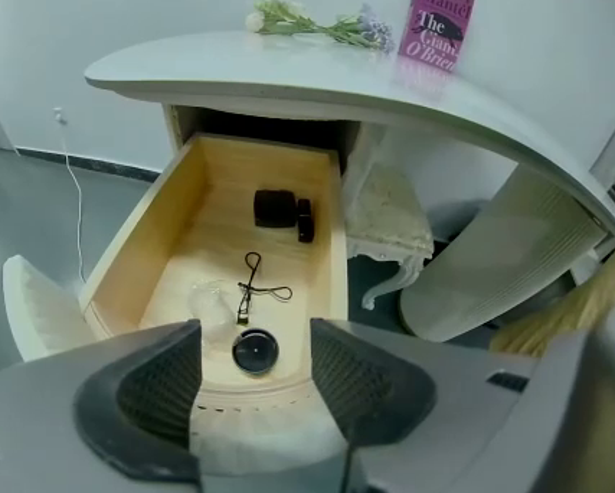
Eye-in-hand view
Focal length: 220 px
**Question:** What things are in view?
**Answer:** Open drawer, book, flowers, black cable, round black object, white table, gripper

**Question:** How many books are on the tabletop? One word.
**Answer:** One

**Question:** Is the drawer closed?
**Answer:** No, the drawer is open.

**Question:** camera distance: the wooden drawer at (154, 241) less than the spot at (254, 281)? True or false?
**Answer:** true

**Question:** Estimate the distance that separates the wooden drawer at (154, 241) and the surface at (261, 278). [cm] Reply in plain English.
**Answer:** About 14.4 cm, straight-line.

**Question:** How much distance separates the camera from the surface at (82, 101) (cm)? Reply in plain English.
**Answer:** 56.2 cm or so.

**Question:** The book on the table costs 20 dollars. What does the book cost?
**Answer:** 20 dollars

